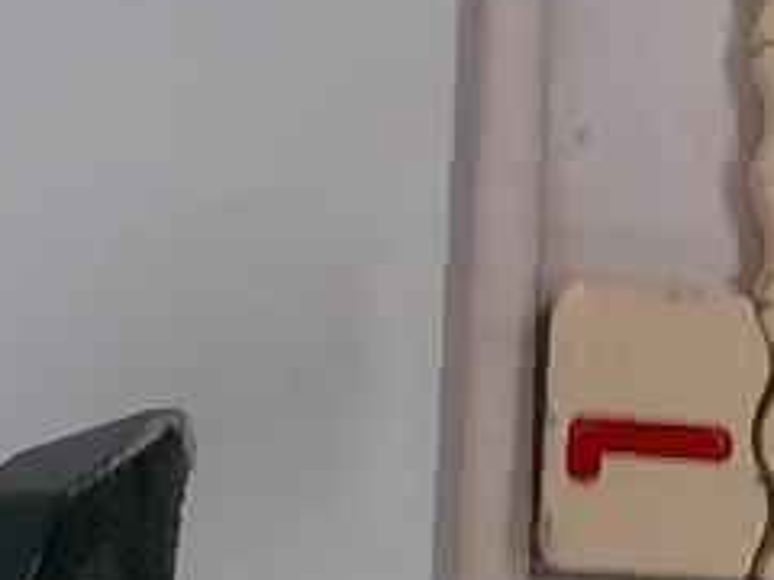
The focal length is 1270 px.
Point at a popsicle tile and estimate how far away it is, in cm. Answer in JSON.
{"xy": [656, 378], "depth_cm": 16.1}
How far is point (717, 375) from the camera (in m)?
0.161
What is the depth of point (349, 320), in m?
0.164
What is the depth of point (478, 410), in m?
0.161
